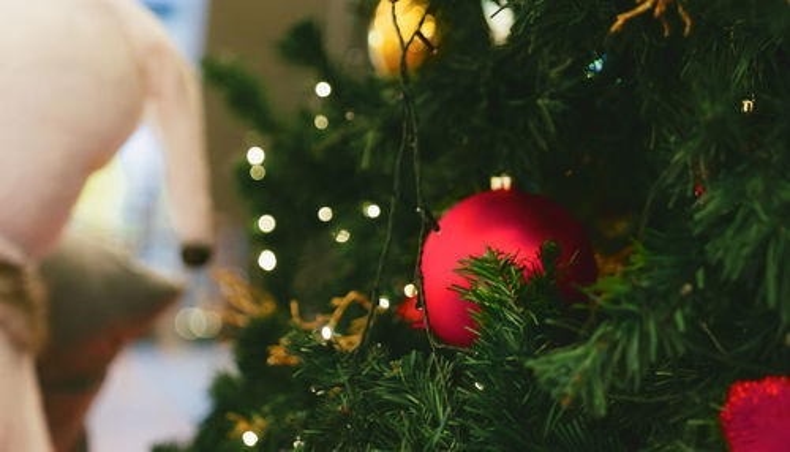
The yellow ornament on branch at (324, 327) is how far from the camera? Round it.
roughly 0.51 meters

Estimate the true distance between the red christmas bauble at (500, 234) and the spot at pixel (530, 108). Round it.
roughly 0.07 meters

Depth reading at the spot at pixel (537, 114)? Round it.
roughly 0.50 meters

Can you tell how far the red christmas bauble at (500, 234) is from the camera? Round it.
roughly 0.46 meters

Depth reading at the spot at pixel (530, 108)? Round it.
roughly 0.50 meters

Please report the distance between the lens and the spot at pixel (49, 169). Round it.
roughly 0.51 meters

Distance, the spot at pixel (49, 169) to the yellow ornament on branch at (324, 327)? Round it.
roughly 0.16 meters

